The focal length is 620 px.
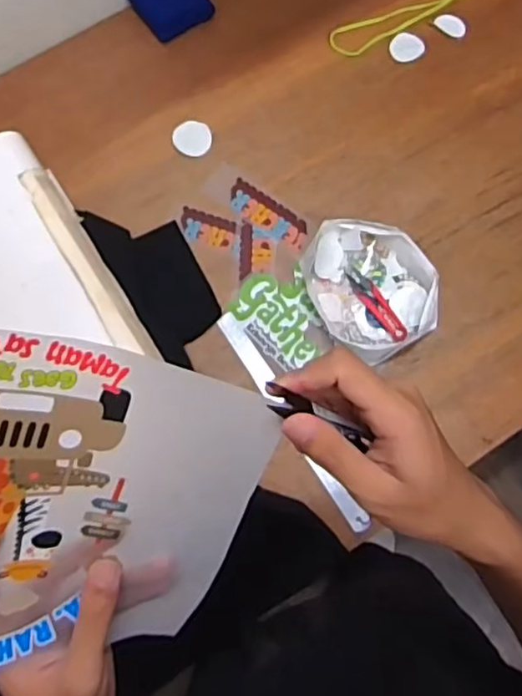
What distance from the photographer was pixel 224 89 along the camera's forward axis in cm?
97.1

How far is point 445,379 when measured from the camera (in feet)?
2.795

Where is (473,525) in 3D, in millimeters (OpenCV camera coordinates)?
(112, 92, 340)

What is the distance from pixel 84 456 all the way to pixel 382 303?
60.7cm

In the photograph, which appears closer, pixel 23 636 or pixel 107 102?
pixel 23 636

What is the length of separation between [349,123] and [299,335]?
0.355 metres

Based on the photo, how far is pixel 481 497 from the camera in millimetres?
345

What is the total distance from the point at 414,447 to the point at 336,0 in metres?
0.922

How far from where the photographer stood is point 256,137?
93.9cm

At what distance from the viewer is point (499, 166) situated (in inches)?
36.39

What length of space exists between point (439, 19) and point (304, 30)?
0.736 feet

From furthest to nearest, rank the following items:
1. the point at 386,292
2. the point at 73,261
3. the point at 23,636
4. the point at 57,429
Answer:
the point at 386,292
the point at 73,261
the point at 23,636
the point at 57,429

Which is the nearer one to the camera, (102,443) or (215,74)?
(102,443)

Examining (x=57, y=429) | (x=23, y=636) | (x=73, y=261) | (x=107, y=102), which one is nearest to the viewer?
(x=57, y=429)

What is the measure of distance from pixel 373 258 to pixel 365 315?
0.090 metres

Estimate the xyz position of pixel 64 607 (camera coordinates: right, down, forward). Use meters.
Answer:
(-0.111, 0.145, 0.365)

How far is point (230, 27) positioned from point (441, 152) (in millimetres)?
410

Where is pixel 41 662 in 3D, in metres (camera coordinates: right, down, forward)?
(-0.120, 0.170, 0.356)

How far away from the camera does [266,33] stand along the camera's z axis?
3.246 feet

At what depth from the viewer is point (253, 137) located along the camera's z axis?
94.0cm

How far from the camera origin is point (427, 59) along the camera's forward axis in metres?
0.969

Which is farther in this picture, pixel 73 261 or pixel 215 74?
pixel 215 74

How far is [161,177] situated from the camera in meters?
0.939
